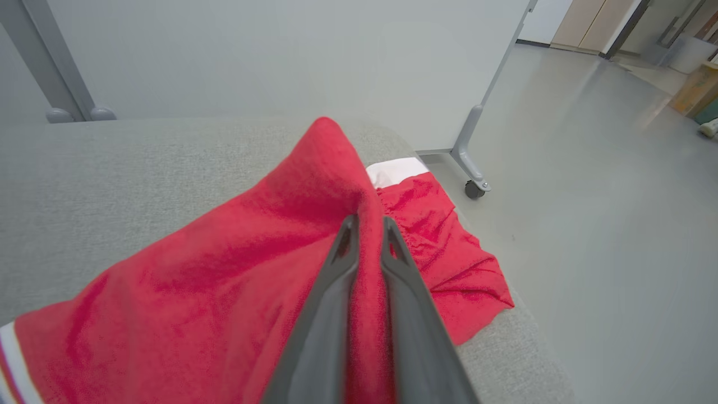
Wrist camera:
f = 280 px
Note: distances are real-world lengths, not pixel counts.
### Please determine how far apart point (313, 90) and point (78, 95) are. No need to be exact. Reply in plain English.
It comes to 46 cm.

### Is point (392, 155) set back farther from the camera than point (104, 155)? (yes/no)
Yes

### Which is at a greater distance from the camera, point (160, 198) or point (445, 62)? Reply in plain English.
I think point (445, 62).

